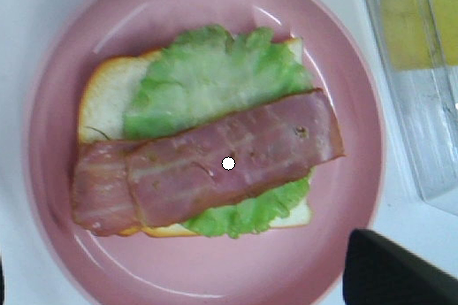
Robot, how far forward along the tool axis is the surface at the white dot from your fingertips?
11.6 centimeters
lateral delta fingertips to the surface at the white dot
Right by 3.2 centimeters
